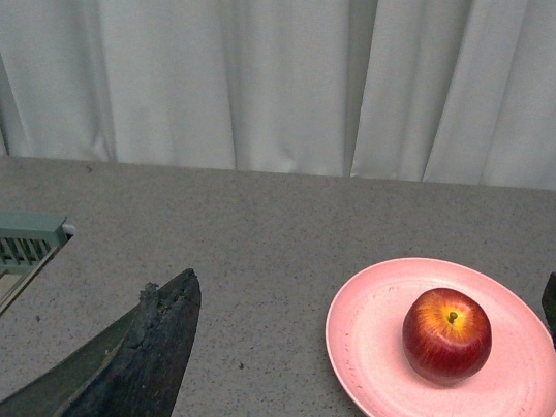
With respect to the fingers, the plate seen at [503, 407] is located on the right.
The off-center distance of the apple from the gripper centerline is 3.5 inches right.
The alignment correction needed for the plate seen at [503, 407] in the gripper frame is 5.7 inches right and 10.6 inches down.
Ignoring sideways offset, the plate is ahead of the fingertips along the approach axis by 5.9 inches.
